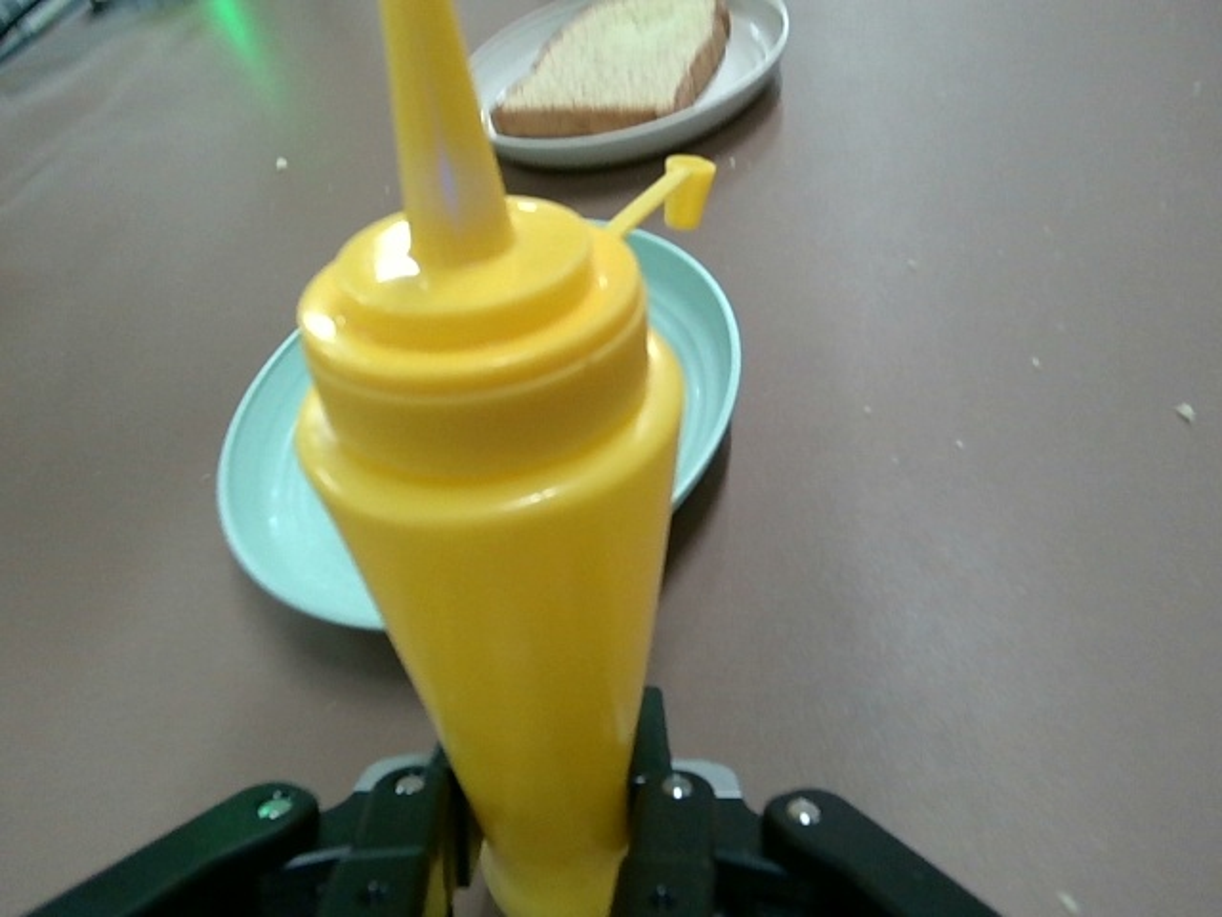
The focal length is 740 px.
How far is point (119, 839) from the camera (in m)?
0.221
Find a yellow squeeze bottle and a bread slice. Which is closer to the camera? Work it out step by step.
Yellow squeeze bottle: pixel (493, 405), depth ≈ 7.2 cm
Bread slice: pixel (631, 62), depth ≈ 41.9 cm
Depths: 7.2 < 41.9
Closer to the camera: yellow squeeze bottle
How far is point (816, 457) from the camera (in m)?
0.252
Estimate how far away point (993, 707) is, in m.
0.192
